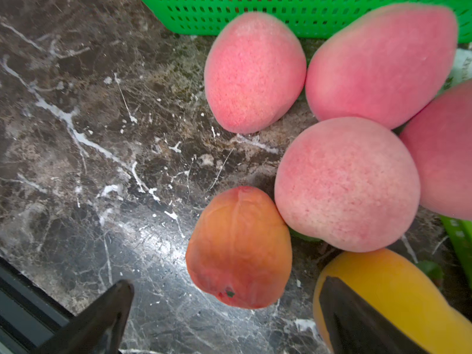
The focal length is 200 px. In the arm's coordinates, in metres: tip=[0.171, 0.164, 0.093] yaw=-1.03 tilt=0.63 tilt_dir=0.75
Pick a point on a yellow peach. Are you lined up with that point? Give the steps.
Yellow peach: at (405, 285)
Where the gripper would land if lowered vertically: (234, 277)
Error right in the image ≈ 0.090 m
Error up in the image ≈ -0.002 m
Image right, in the arm's axes = (cos(yaw), sin(yaw)) = (cos(-1.03), sin(-1.03)) = (0.515, -0.857)
Image up, in the arm's axes = (-sin(yaw), cos(yaw)) = (0.857, 0.515)
Move = error right * image right + error up * image up = 0.090 * (0.515, -0.857) + (-0.002) * (0.857, 0.515) = (0.045, -0.078) m
New position = tip + move = (0.171, 0.164) + (0.045, -0.078) = (0.216, 0.086) m
Length of the move = sqrt(0.045^2 + (-0.078)^2) = 0.090 m
Lined up (within 0.02 m)? 0.090 >= 0.02, so no
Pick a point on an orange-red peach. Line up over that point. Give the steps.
Orange-red peach: at (238, 248)
Where the gripper would land if lowered vertically: (234, 277)
Error right in the image ≈ 0.003 m
Error up in the image ≈ 0.015 m
Image right, in the arm's axes = (cos(yaw), sin(yaw)) = (cos(-1.03), sin(-1.03)) = (0.515, -0.857)
Image up, in the arm's axes = (-sin(yaw), cos(yaw)) = (0.857, 0.515)
Move = error right * image right + error up * image up = 0.003 * (0.515, -0.857) + 0.015 * (0.857, 0.515) = (0.014, 0.005) m
New position = tip + move = (0.171, 0.164) + (0.014, 0.005) = (0.185, 0.169) m
Length of the move = sqrt(0.014^2 + 0.005^2) = 0.015 m
Lined up before the move (within 0.02 m)? 0.015 < 0.02, so yes
